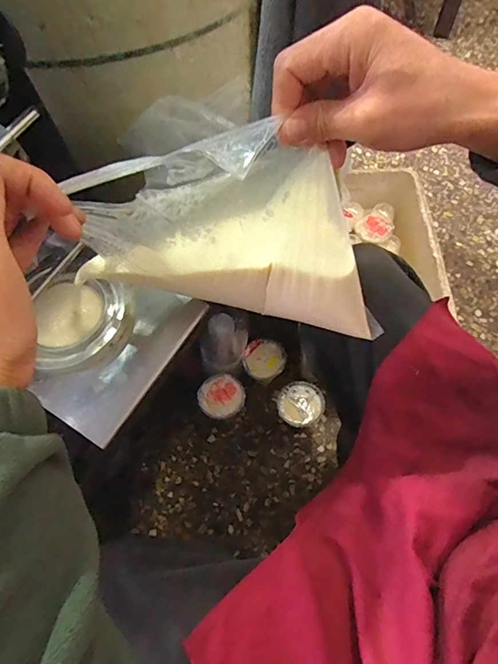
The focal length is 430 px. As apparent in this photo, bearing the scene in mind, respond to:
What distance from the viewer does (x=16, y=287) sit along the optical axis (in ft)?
0.721

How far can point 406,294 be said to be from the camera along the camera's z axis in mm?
514

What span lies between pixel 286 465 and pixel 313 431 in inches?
3.73

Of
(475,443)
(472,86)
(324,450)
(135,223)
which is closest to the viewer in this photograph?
(472,86)

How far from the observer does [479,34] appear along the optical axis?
1.504 m

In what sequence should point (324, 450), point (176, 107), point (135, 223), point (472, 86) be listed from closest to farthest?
point (472, 86) < point (135, 223) < point (176, 107) < point (324, 450)

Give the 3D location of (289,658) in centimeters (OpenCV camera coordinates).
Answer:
(3.5, 28.1, 37.1)

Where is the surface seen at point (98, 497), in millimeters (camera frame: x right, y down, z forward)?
(-300, 331, 860)

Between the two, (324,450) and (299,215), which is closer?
(299,215)

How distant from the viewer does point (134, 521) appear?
86.6cm

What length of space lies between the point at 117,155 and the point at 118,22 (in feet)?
0.491

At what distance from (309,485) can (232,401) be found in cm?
24.1

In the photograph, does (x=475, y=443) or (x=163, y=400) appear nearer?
(x=475, y=443)

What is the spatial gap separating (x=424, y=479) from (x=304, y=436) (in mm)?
519

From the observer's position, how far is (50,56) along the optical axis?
0.476 meters

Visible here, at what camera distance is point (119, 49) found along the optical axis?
19.09 inches

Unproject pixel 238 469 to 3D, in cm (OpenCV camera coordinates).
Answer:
(-2.2, 29.2, 91.4)

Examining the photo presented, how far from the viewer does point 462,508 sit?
0.402 metres

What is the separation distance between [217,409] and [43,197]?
638mm

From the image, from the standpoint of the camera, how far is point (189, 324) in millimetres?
458

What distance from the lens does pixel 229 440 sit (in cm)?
93.7

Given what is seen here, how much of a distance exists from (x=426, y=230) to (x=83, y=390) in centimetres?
79.7
